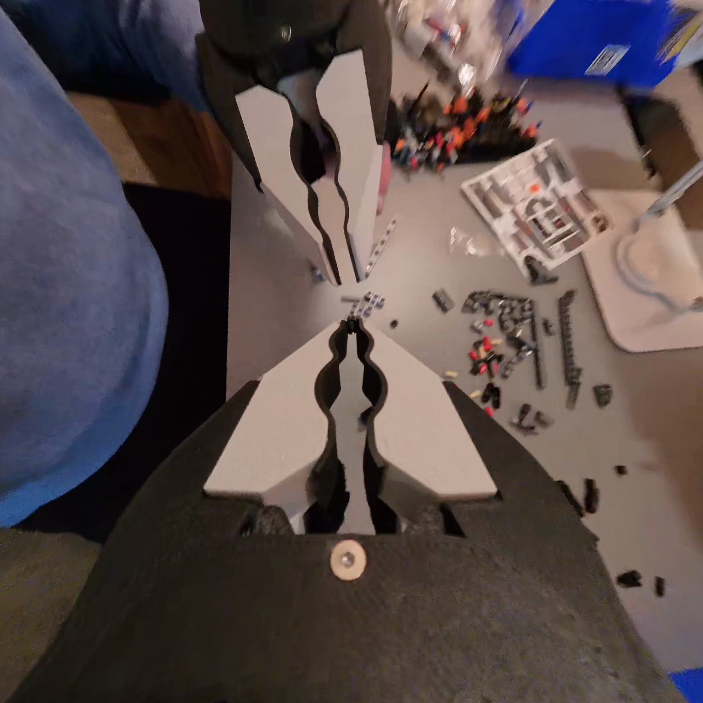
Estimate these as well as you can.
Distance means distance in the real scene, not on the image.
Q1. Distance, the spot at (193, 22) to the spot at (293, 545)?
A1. 34.4 centimeters

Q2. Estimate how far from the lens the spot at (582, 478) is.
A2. 30.7 centimeters

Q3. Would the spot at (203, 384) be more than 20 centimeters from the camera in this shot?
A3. Yes

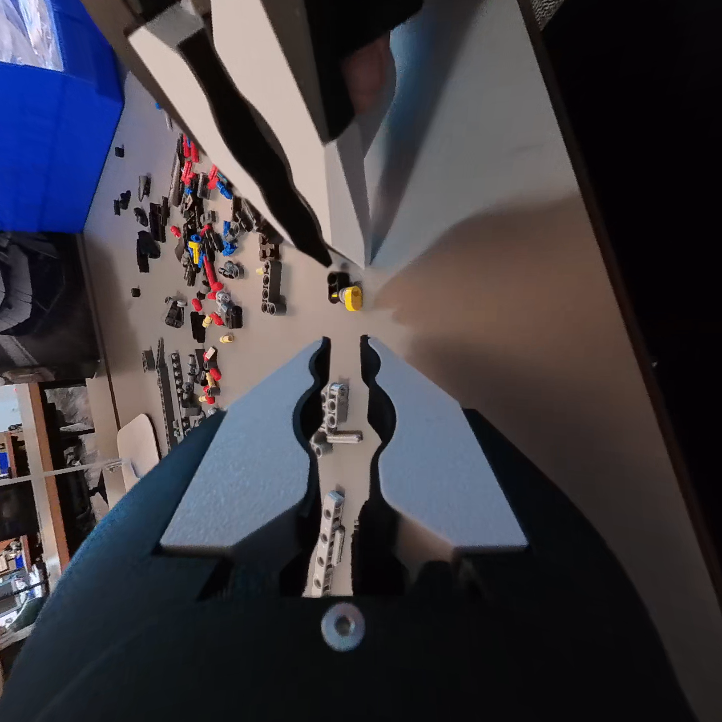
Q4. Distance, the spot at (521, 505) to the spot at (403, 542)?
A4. 2.4 centimeters

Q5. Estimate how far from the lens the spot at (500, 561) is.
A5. 6.0 centimeters

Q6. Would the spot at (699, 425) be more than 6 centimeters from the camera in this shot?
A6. Yes

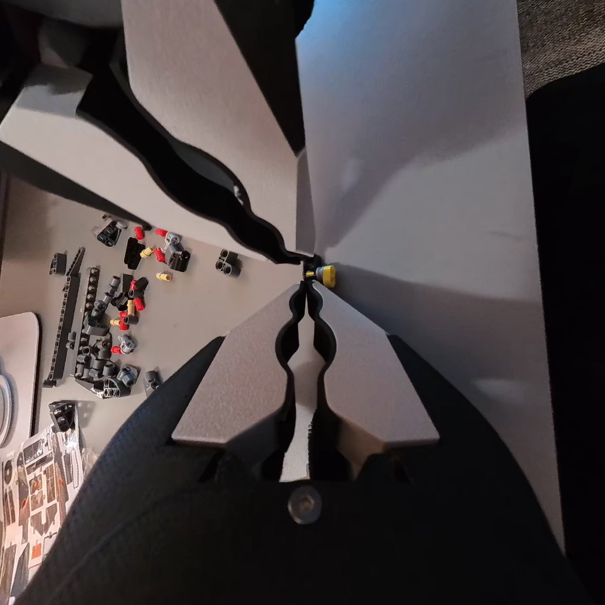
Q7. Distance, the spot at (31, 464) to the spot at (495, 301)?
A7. 42.5 centimeters

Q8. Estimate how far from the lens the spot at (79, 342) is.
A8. 25.6 centimeters

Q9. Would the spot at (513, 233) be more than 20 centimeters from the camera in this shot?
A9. No

